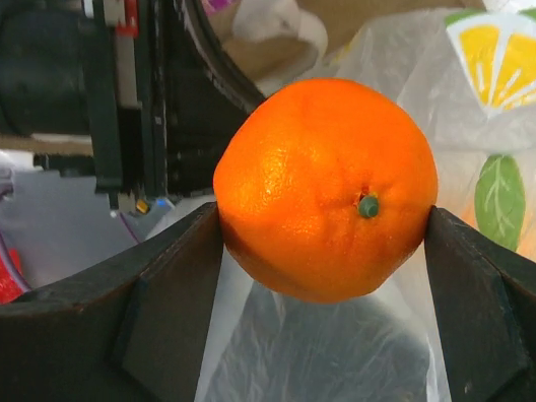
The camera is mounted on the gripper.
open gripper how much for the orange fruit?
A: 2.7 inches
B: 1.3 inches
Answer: A
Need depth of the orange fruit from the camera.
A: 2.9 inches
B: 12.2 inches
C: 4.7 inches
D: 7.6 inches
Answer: C
